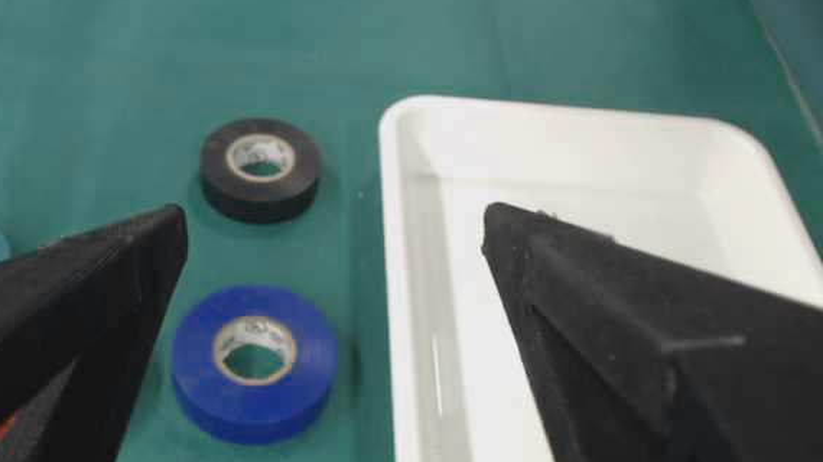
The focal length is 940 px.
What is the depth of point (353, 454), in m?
0.405
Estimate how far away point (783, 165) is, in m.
0.586
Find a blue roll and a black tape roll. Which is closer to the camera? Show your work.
Blue roll: at (240, 409), depth ≈ 39.4 cm
Black tape roll: at (250, 198), depth ≈ 48.0 cm
Depths: 39.4 < 48.0
Closer: blue roll
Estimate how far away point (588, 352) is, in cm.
10.8
